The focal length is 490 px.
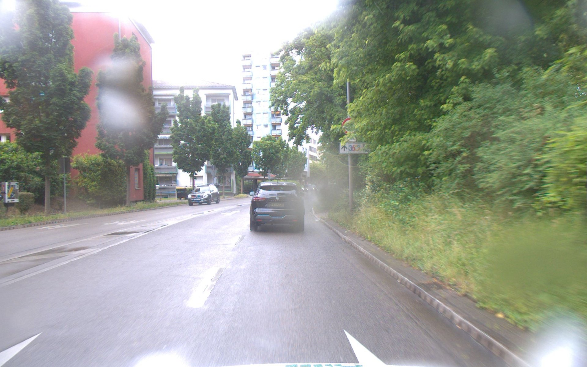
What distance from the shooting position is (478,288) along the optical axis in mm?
5856

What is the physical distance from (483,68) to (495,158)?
4.21 m

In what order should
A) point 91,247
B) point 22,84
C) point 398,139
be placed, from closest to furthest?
point 91,247 < point 398,139 < point 22,84

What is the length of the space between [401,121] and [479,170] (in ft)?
14.6

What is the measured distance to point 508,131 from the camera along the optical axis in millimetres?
8814

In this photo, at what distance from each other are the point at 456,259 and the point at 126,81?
30.7m

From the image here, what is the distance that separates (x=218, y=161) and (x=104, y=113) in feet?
91.0

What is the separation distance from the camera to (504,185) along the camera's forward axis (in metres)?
7.84

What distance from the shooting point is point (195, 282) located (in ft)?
26.6

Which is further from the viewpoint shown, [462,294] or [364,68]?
[364,68]

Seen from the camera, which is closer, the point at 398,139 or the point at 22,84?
the point at 398,139

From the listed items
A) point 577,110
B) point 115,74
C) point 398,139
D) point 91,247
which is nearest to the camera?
point 577,110

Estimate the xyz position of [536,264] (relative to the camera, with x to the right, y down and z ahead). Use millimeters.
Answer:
(2811, 944, 5836)

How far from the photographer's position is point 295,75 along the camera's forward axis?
30.7 metres

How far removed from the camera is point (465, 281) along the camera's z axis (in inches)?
262

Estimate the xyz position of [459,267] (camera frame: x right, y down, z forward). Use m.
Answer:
(2.26, 1.17, 6.93)

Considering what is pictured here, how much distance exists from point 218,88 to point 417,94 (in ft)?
203

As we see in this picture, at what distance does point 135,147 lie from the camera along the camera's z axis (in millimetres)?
33759

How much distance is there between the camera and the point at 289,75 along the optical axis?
30.2 metres

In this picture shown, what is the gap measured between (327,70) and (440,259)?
24.9 feet

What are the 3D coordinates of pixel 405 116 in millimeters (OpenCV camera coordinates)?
(3008, -1707, 13894)

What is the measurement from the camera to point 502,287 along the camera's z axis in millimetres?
5661

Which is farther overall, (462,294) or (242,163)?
(242,163)
